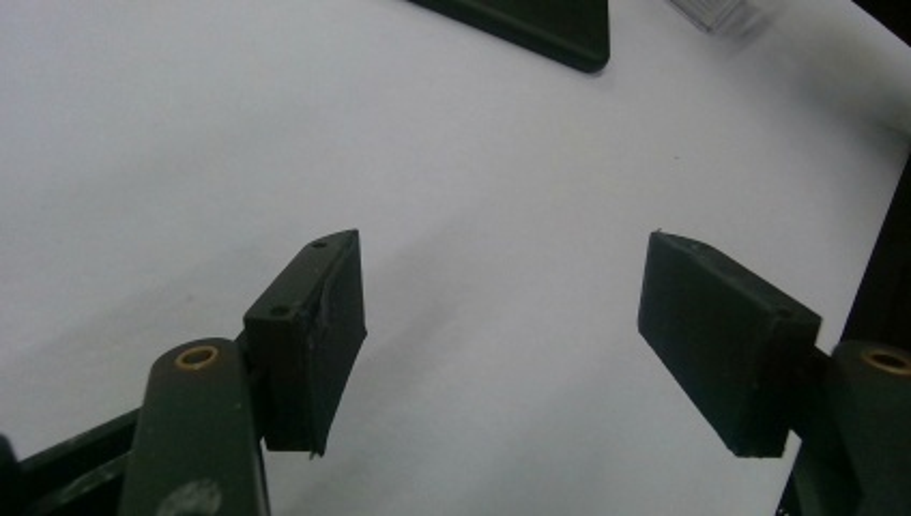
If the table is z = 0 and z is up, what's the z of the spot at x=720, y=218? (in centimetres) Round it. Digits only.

0

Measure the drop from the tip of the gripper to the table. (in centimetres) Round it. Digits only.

6

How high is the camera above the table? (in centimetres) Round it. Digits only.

15

